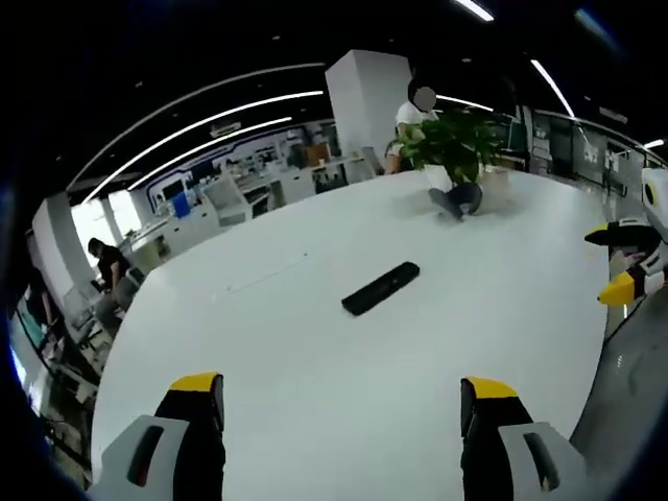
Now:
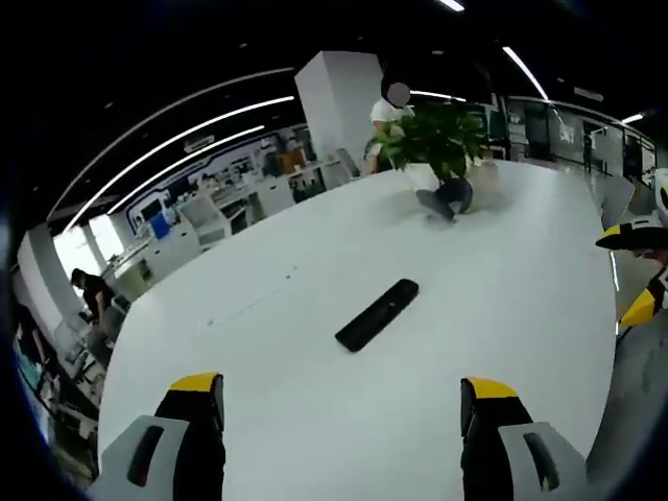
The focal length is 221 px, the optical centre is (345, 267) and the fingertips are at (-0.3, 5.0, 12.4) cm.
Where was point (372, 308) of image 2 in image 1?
[377, 283]
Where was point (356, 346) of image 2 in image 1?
[358, 311]
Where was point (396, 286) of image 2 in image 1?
[399, 267]
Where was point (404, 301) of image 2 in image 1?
[405, 279]
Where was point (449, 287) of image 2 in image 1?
[448, 273]
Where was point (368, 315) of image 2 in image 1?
[372, 288]
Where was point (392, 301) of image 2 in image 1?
[395, 278]
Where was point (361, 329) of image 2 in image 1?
[365, 298]
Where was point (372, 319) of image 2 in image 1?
[375, 291]
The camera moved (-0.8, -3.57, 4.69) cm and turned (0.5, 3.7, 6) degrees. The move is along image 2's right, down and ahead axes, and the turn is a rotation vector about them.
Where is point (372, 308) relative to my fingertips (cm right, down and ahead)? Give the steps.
In image 1: (377, 283)
Lens distortion: small
With the camera's turn undone = (377, 283) rotated by (-0.5, -3.7, -6) degrees = (364, 282)
Parallax in y = 282 − 308 = -26 px
Pixels from centre = 282 − 267 = 15 px
Depth = (focal length × move down − pixels from centre × move ahead) / parallax = (221 × (-3.57) − 15 × 4.69) / (-26) = (-788.97 − 70.35) / (-26) = -859.32 / (-26) = 33.1 cm
Right of the camera ≈ 4.2 cm
Down from the camera ≈ 6.3 cm
From the fingertips = (right, down, depth) − fingertips = (4.2, 6.3, 33.1) − (-0.3, 5.0, 12.4) = (4.5, 1.3, 20.7) cm
Between the fingers? no
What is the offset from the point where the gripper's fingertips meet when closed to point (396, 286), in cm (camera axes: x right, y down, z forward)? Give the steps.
In image 1: (399, 267)
Lens distortion: small
With the camera's turn undone = (399, 267) rotated by (-0.5, -3.7, -6) degrees = (384, 264)
Parallax in y = 264 − 286 = -22 px
Pixels from centre = 264 − 267 = -3 px
Depth = (focal length × move down − pixels from centre × move ahead) / parallax = (221 × (-3.57) − (-3) × 4.69) / (-22) = (-788.97 − (-14.07)) / (-22) = -774.9 / (-22) = 35.2 cm
Right of the camera = (x − centre x) × depth / focal length = (396 − 345) × 35.2 / 221 = 8.1 cm
Down from the camera = (y − centre y) × depth / focal length = (286 − 267) × 35.2 / 221 = 3.0 cm
From the fingertips = (right, down, depth) − fingertips = (8.1, 3.0, 35.2) − (-0.3, 5.0, 12.4) = (8.4, -2.0, 22.8) cm
Between the fingers? no
